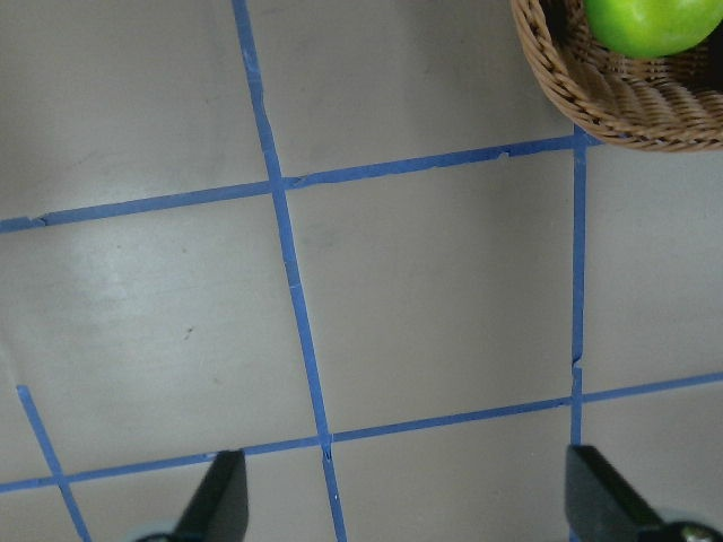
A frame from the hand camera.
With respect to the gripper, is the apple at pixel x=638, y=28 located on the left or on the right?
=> For the apple at pixel x=638, y=28, it's right.
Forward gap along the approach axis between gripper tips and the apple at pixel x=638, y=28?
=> 18 cm.
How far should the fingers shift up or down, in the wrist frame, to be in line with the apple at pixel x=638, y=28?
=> Jog 19 cm up.
